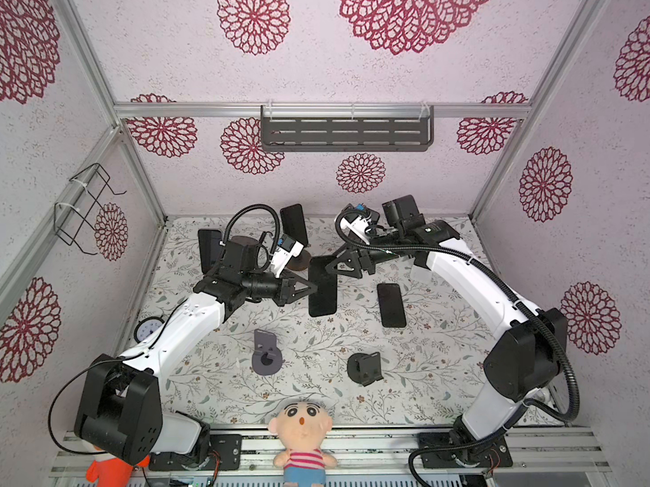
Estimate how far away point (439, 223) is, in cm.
62.0
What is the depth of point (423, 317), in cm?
98.0
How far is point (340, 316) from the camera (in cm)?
97.9
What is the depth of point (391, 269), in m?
1.09
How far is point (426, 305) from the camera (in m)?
1.00
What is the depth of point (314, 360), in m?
0.90
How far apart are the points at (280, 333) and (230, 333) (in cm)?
14.3
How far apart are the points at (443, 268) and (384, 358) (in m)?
0.42
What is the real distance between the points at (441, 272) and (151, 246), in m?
1.03
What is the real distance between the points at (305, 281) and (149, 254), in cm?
72.3
